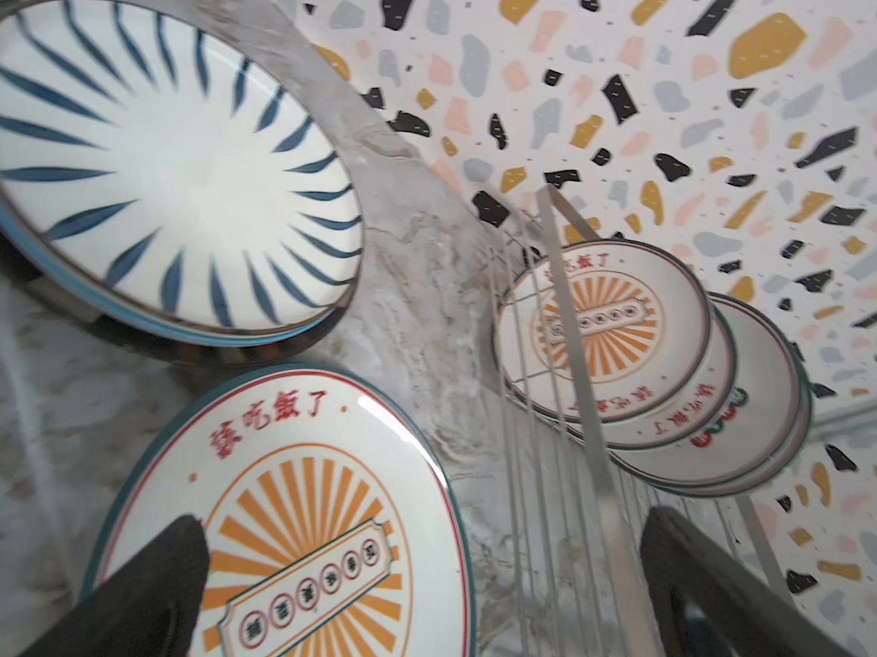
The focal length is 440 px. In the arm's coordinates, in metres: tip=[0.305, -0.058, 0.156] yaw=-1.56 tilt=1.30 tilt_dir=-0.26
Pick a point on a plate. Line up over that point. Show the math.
Plate: pixel (305, 471)
Spot straight below the gripper: (153, 624)
Error right in the image ~ 0.052 m
Error up in the image ~ 0.066 m
Image right, in the arm's axes = (cos(yaw), sin(yaw)) = (cos(-1.56), sin(-1.56)) = (0.011, -1.000)
Image up, in the arm's axes = (-sin(yaw), cos(yaw)) = (1.000, 0.011)
Move = error right * image right + error up * image up = 0.052 * (0.011, -1.000) + 0.066 * (1.000, 0.011) = (0.067, -0.051) m
Target = tip + move = (0.305, -0.058) + (0.067, -0.051) = (0.372, -0.109) m
Length of the move = sqrt(0.067**2 + (-0.051)**2) = 0.084 m
Lined up already (within 0.02 m)? 0.084 >= 0.02, so no
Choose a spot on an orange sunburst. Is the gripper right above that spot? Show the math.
Orange sunburst: pixel (292, 518)
Spot straight below the gripper: (153, 624)
Error right in the image ~ 0.048 m
Error up in the image ~ 0.043 m
Image right, in the arm's axes = (cos(yaw), sin(yaw)) = (cos(-1.56), sin(-1.56)) = (0.011, -1.000)
Image up, in the arm's axes = (-sin(yaw), cos(yaw)) = (1.000, 0.011)
Move = error right * image right + error up * image up = 0.048 * (0.011, -1.000) + 0.043 * (1.000, 0.011) = (0.044, -0.048) m
Target = tip + move = (0.305, -0.058) + (0.044, -0.048) = (0.349, -0.106) m
Length of the move = sqrt(0.044**2 + (-0.048)**2) = 0.065 m
Lined up (within 0.02 m)? 0.065 >= 0.02, so no
